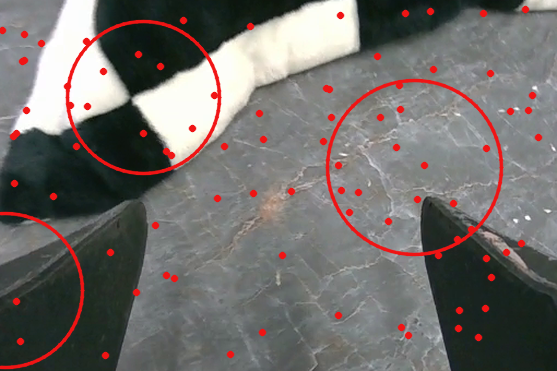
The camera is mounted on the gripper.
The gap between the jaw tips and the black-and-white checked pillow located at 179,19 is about 107mm.
